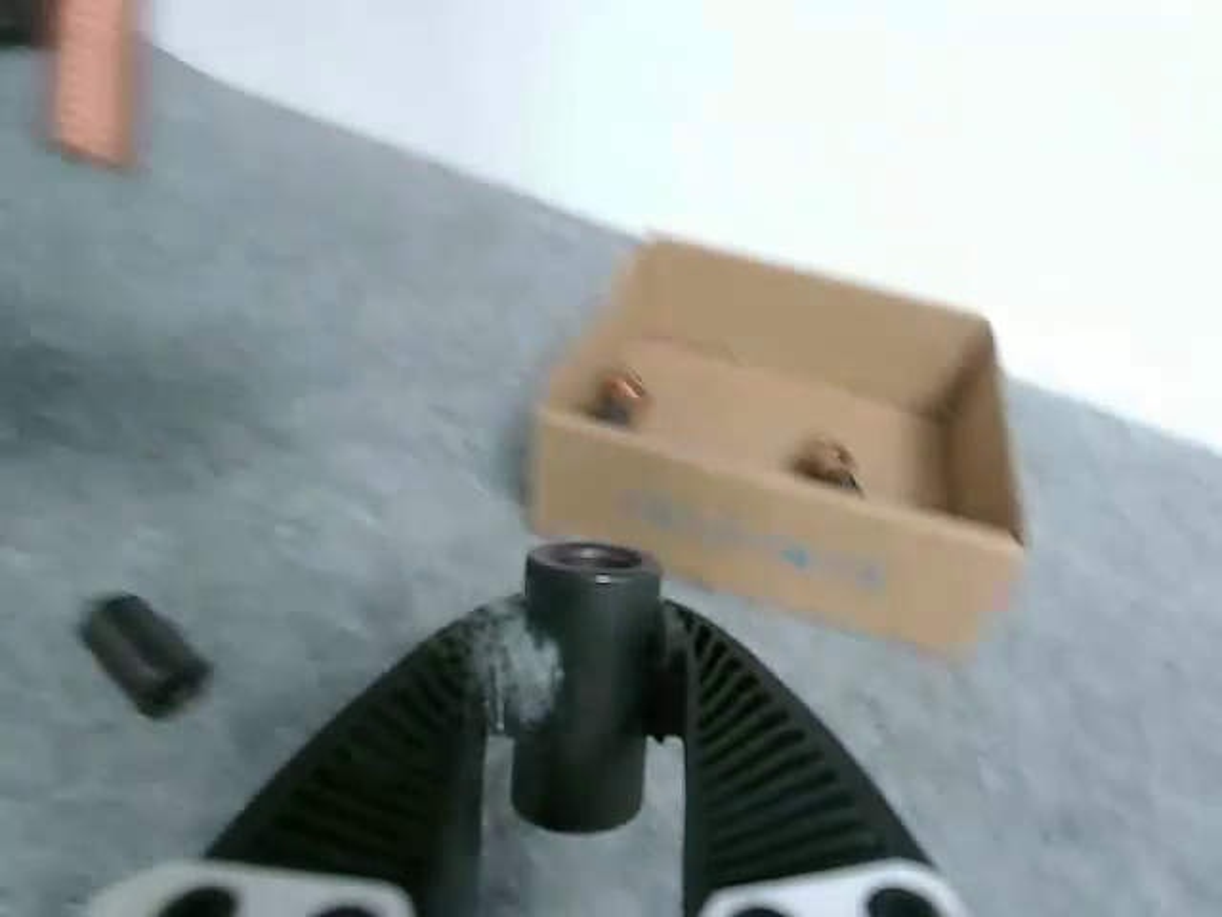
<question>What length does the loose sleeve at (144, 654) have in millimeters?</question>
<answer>37 mm.</answer>
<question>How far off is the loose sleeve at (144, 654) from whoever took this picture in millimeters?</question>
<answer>217 mm.</answer>
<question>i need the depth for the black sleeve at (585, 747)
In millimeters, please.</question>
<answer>117 mm.</answer>
